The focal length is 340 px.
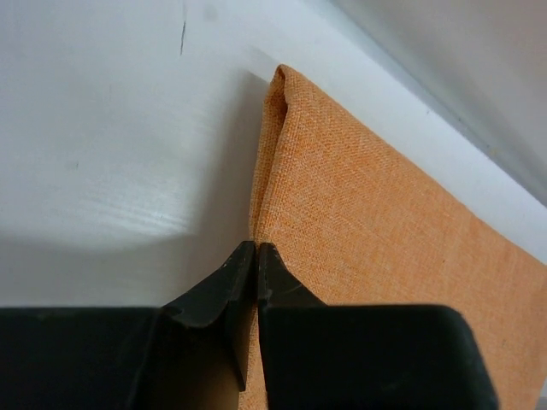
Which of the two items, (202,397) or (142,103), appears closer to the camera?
(202,397)

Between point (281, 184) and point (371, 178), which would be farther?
point (371, 178)

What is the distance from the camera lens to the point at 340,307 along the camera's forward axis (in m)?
0.034

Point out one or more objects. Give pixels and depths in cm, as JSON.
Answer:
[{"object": "table", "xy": [102, 127], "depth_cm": 14.8}]

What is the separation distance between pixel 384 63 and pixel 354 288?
17.6 centimetres

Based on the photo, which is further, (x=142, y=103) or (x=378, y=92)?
(x=378, y=92)

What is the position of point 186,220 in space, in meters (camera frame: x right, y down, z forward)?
(-0.045, 0.006, 0.170)

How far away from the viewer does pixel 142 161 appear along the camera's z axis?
158mm

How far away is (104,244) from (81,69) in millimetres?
77

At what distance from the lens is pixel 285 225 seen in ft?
0.520

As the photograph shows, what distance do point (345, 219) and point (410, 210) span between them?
61mm

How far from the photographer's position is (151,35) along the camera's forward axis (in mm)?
159

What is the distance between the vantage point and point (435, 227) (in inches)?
9.47

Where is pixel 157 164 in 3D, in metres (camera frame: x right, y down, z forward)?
(-0.057, -0.022, 0.162)

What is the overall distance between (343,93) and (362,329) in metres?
0.224

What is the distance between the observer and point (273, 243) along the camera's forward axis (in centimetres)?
15.5

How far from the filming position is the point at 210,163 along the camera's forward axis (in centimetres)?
17.7

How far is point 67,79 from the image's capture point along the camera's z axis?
0.140m
